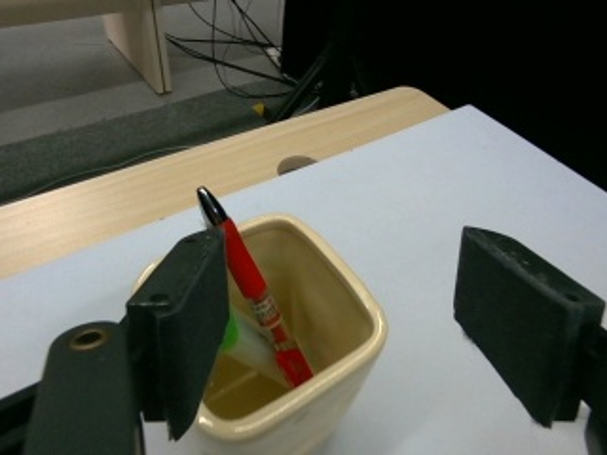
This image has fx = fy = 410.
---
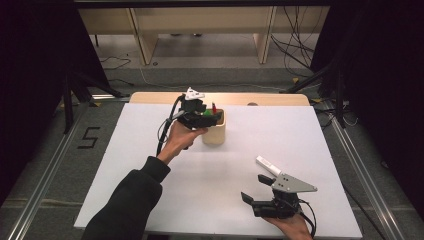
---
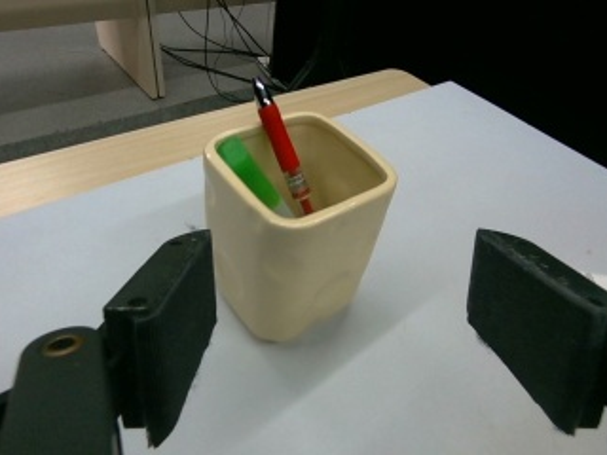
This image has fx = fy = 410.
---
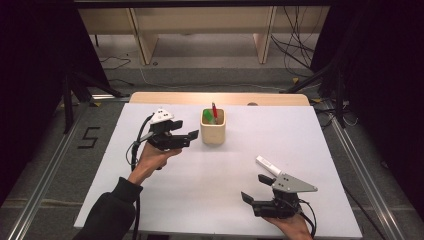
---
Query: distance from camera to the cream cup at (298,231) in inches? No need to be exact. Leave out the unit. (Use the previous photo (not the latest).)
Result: 7
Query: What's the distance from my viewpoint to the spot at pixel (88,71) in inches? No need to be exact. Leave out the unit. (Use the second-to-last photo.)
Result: 71
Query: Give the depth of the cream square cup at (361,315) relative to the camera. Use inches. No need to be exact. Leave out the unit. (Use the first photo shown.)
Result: 7
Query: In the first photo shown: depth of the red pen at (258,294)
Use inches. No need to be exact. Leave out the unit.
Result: 7
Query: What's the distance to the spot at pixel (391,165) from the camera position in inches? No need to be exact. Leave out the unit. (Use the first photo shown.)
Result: 16
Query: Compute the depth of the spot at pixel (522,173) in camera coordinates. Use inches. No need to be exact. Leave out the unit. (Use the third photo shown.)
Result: 17
